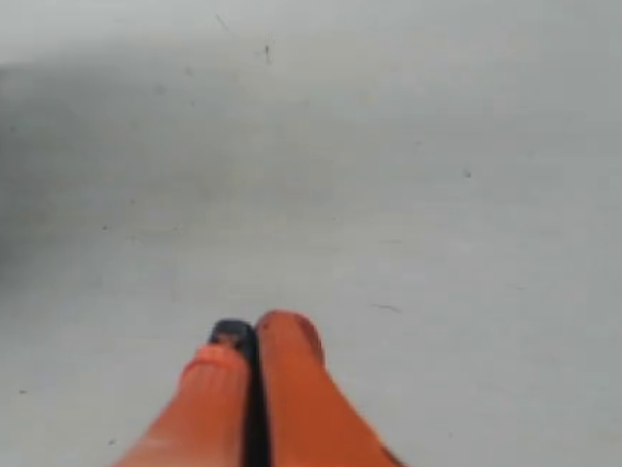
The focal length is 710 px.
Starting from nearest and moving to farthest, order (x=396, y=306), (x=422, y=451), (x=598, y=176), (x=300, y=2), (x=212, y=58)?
1. (x=422, y=451)
2. (x=396, y=306)
3. (x=598, y=176)
4. (x=212, y=58)
5. (x=300, y=2)

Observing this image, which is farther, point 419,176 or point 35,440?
point 419,176

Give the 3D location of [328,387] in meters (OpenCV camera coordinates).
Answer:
(0.002, 0.019, 0.092)

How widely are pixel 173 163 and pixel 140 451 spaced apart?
344mm

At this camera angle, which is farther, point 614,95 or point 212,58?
point 212,58

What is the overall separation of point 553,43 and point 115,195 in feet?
0.995

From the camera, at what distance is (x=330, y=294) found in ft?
1.104

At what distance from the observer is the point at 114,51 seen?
1.660 feet

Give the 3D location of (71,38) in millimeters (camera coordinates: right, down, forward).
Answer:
(-183, -149, 524)

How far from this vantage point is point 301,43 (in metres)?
0.499

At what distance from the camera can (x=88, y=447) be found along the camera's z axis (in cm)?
28.7

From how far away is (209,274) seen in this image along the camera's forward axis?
0.348 m

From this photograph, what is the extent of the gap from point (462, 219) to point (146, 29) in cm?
29.6

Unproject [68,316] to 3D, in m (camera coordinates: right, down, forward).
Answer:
(-0.115, 0.039, 0.334)

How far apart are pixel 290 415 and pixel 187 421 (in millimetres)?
12

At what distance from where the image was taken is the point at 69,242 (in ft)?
1.208

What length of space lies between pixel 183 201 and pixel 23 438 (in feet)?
0.485

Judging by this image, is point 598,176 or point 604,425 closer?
point 604,425

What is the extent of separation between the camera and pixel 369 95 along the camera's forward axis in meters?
0.449

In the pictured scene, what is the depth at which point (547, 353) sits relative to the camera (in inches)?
12.21

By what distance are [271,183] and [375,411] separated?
148 mm

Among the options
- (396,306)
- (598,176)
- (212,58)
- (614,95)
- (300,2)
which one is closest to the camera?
(396,306)

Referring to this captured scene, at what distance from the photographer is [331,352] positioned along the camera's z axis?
31.4 cm
